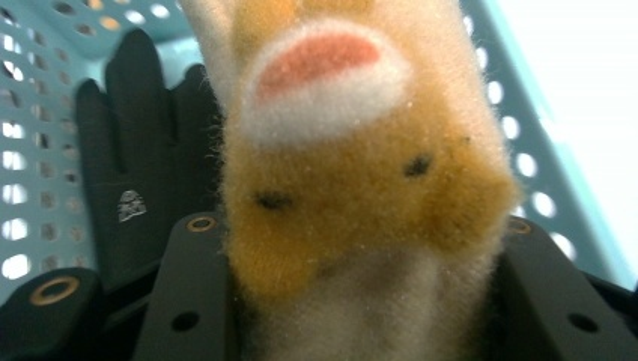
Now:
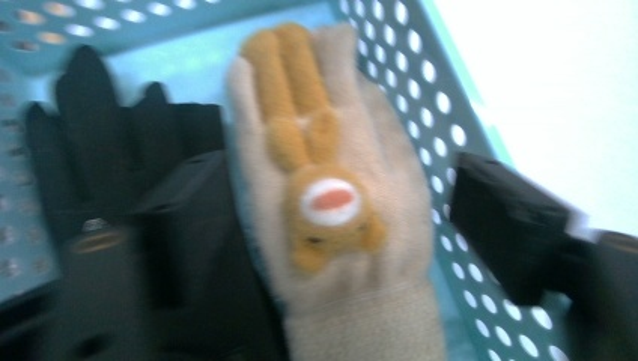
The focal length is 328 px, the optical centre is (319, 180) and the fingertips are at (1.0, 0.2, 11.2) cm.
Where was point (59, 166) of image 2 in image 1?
[102, 139]
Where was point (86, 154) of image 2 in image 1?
[128, 129]
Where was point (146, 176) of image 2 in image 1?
[181, 151]
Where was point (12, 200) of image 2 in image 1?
[58, 170]
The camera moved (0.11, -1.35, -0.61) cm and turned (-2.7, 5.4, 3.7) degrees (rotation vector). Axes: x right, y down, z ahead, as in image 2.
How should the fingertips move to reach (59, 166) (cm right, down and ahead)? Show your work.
Match in image 1: (102, 139)
Lens distortion: small
Corrected for the turn = (102, 139) rotated by (2.7, -5.4, -3.7) degrees = (50, 136)
Shift in y = 136 − 166 = -30 px
Pixels from centre = 136 − 180 = -44 px
Depth = (focal length × move down − pixels from centre × move ahead) ÷ shift = (328 × (-1.35) − (-44) × (-0.61)) ÷ (-30) = (-442.8 − 26.84) ÷ (-30) = -469.64 ÷ (-30) = 15.7 cm
Right of the camera ≈ -12.6 cm
Down from the camera ≈ -0.7 cm
Offset = (right, down, depth) − fingertips = (-12.6, -0.7, 15.7) − (1.0, 0.2, 11.2) = (-13.6, -0.9, 4.5) cm
Between the fingers? no
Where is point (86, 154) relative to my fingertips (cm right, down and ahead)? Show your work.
Match in image 1: (128, 129)
Lens distortion: small
Corrected for the turn = (128, 129) rotated by (2.7, -5.4, -3.7) degrees = (79, 124)
Shift in y = 124 − 154 = -30 px
Pixels from centre = 124 − 180 = -56 px
Depth = (focal length × move down − pixels from centre × move ahead) ÷ shift = (328 × (-1.35) − (-56) × (-0.61)) ÷ (-30) = (-442.8 − 34.16) ÷ (-30) = -476.96 ÷ (-30) = 15.9 cm
Right of the camera = (x − centre x) × depth ÷ focal length = (86 − 319) × 15.9 ÷ 328 = -11.3 cm
Down from the camera = (y − centre y) × depth ÷ focal length = (154 − 180) × 15.9 ÷ 328 = -1.3 cm
Offset = (right, down, depth) − fingertips = (-11.3, -1.3, 15.9) − (1.0, 0.2, 11.2) = (-12.3, -1.5, 4.7) cm
Between the fingers? no
